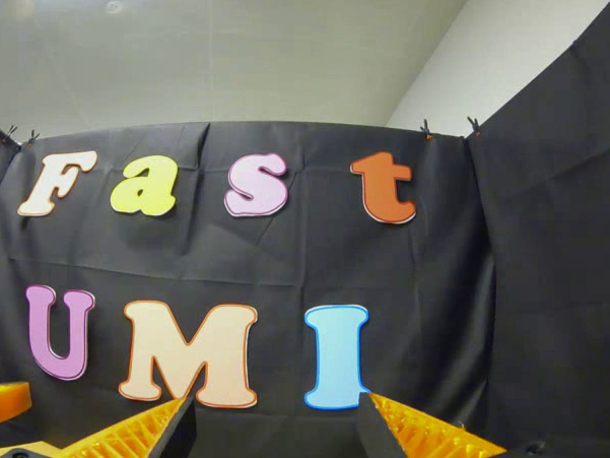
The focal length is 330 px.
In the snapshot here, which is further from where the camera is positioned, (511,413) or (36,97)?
(36,97)

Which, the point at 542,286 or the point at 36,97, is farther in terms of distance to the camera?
the point at 36,97

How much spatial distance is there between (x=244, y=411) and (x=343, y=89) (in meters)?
2.369

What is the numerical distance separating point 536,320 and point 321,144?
897mm

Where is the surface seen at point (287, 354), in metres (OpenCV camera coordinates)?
(-0.039, 0.354, 0.748)

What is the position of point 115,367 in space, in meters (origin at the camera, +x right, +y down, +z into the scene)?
(-0.485, 0.398, 0.657)

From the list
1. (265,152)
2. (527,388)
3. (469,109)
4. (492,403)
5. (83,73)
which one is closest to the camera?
(527,388)

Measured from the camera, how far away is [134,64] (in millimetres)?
1865

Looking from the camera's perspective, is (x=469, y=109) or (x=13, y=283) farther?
(x=469, y=109)

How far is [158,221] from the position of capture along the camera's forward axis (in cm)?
88.0

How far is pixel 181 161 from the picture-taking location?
98.9 centimetres

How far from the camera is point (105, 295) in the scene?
74.3 cm

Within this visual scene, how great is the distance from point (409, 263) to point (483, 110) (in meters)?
0.967

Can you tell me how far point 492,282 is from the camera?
862 millimetres

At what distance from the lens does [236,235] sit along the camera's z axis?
2.917 ft

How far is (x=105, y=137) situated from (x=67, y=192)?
11.90 inches

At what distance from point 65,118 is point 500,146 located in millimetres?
3283

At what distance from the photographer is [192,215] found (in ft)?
2.957

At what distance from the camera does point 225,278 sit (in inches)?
32.37

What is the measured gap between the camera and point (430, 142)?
1.105 m

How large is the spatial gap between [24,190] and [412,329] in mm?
1431

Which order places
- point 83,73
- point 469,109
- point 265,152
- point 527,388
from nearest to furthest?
point 527,388 → point 265,152 → point 469,109 → point 83,73

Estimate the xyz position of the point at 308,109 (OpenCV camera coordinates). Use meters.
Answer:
(0.041, -1.095, 2.451)
